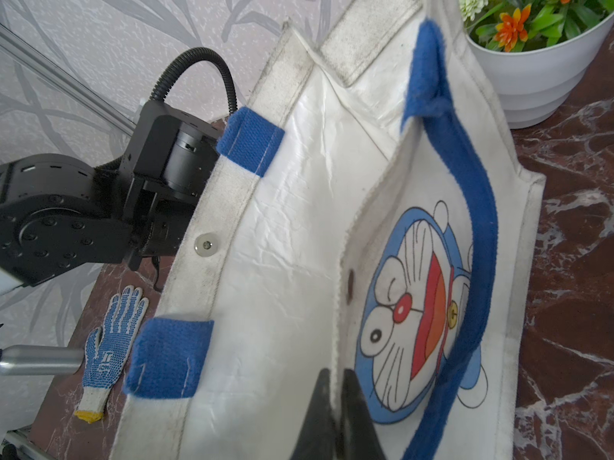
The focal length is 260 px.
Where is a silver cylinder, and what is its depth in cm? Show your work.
Location: (37, 359)
Edges: (39, 346), (39, 374)
Size in the image = 374 − 346 = 28 px
Actual size ≈ 5.1 cm
Distance = focal length × actual size / size in the image = 260 × 5.1 / 28 = 47.4 cm
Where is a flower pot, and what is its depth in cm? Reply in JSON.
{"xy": [534, 79], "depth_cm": 25.9}
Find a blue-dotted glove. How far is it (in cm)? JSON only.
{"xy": [111, 338], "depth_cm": 51.2}
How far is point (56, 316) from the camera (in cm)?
62.7
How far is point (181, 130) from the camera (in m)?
0.207
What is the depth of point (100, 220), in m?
0.191
